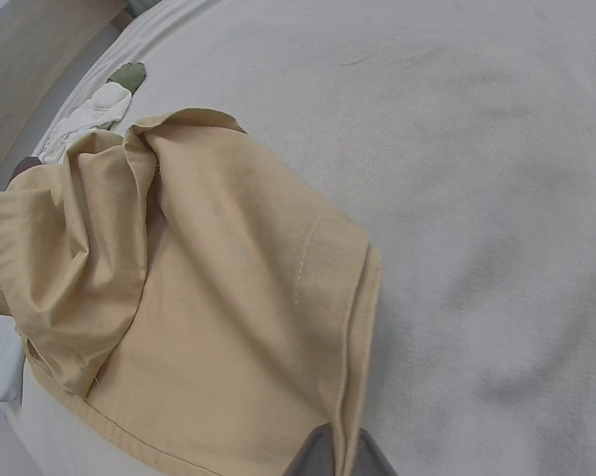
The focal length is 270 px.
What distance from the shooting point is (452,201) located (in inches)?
4.82

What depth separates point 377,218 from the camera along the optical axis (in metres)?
0.137

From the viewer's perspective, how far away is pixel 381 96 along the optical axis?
0.564ft

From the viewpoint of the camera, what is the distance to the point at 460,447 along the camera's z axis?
77 mm

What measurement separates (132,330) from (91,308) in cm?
3.3

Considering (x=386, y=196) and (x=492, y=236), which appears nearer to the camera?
(x=492, y=236)

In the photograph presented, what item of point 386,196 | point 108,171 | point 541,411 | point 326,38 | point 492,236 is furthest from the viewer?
point 326,38

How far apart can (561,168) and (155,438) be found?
0.275m

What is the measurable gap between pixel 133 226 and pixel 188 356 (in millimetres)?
96

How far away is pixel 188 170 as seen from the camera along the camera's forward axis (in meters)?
0.158

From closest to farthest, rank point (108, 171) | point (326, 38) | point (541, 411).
1. point (541, 411)
2. point (108, 171)
3. point (326, 38)

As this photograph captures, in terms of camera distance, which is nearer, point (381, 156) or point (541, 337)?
point (541, 337)

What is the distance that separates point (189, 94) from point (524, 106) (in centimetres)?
32.0

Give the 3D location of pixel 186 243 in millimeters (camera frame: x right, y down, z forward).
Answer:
(-61, 2, 145)

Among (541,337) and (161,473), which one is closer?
(541,337)

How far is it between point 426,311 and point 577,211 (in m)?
0.094

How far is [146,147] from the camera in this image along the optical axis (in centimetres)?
18.0

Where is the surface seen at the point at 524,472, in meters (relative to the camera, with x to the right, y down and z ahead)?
(0.090, 0.093, 0.060)

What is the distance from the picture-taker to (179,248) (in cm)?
16.7

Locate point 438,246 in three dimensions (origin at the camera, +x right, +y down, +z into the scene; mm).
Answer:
(65, 2, 117)

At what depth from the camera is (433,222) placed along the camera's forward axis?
12.3 centimetres

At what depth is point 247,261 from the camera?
12.6 centimetres
